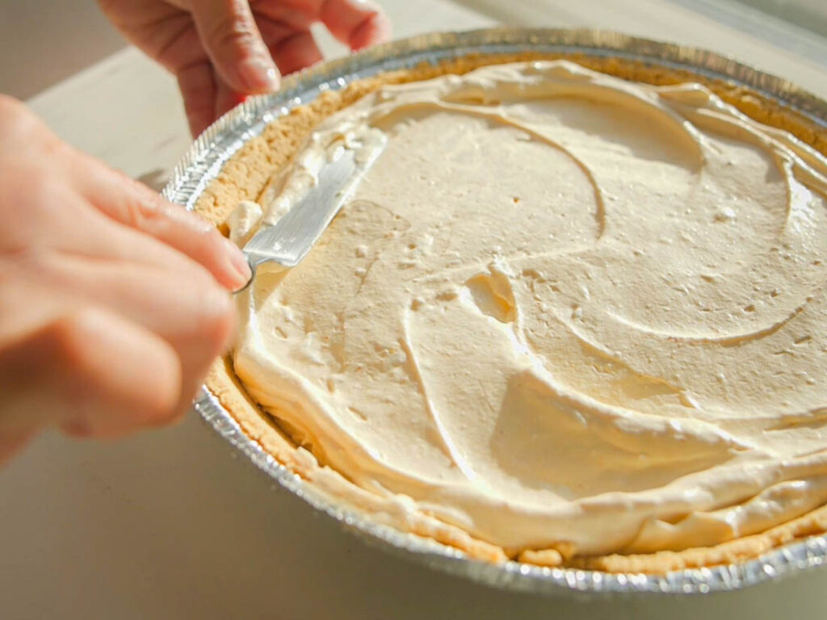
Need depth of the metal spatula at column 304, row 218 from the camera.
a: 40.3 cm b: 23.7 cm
a
